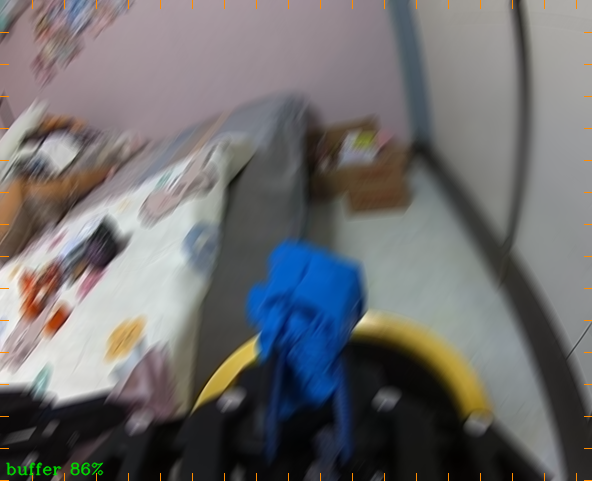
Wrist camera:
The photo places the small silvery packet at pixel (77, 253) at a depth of 45.9 centimeters.
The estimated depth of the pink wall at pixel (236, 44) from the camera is 141.6 centimeters.
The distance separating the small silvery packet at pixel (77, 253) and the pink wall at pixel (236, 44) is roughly 147.6 centimeters.
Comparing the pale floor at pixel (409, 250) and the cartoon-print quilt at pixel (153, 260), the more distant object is the pale floor.
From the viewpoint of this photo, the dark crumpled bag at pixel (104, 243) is 44.5 centimeters away.
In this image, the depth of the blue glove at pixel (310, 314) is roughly 10.4 centimeters.
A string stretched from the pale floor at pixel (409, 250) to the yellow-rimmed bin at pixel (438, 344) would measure 94.3 centimeters.
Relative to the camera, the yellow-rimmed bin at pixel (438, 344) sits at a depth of 24.4 centimeters.
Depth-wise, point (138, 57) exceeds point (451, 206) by 19.7 centimeters.
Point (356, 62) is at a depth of 144.7 centimeters.
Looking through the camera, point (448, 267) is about 100.3 centimeters away.
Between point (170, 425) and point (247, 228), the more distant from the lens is point (247, 228).
